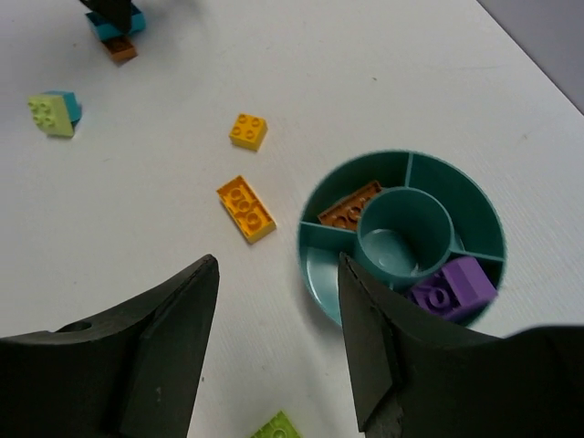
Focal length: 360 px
| width of the orange lego at pixel column 244, row 205 | 3 cm |
| further back: the teal bowl at pixel column 431, row 218 or the orange lego at pixel column 244, row 205 | the orange lego |
| physical length of the orange lego at pixel column 244, row 205 | 7 cm |
